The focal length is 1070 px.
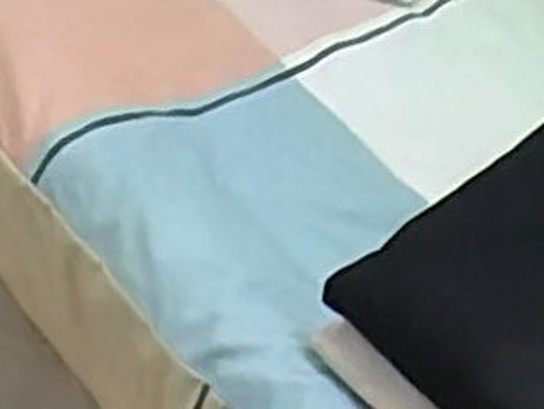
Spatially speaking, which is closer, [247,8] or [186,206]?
[186,206]

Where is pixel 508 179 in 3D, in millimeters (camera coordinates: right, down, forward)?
(139, -15, 635)

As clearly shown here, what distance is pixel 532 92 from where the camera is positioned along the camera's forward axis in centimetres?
88.9

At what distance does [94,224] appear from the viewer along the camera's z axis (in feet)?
2.37

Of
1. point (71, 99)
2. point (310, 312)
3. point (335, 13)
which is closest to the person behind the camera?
point (310, 312)

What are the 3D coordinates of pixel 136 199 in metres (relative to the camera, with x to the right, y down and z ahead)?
(-0.091, -0.004, 0.720)

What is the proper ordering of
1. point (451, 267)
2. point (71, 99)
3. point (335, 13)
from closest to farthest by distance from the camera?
point (451, 267), point (71, 99), point (335, 13)

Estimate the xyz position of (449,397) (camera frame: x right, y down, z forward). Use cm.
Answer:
(9.4, 10.2, 56.7)

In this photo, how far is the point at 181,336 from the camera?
2.187 ft

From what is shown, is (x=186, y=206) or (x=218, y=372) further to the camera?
(x=186, y=206)

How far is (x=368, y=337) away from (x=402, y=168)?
29.7cm

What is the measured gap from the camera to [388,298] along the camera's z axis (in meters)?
0.59

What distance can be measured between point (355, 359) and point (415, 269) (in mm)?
65

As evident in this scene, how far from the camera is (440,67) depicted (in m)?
0.90

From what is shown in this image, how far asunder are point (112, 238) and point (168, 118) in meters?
0.12

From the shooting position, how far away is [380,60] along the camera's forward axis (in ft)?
2.93

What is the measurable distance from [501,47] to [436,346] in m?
0.41

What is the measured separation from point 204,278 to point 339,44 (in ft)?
0.98

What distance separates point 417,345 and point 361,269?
0.191ft

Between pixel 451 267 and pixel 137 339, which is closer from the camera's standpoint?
pixel 451 267

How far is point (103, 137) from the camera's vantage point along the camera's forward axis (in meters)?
0.76

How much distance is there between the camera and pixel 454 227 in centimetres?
61.5

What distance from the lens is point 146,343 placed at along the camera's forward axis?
0.69 metres
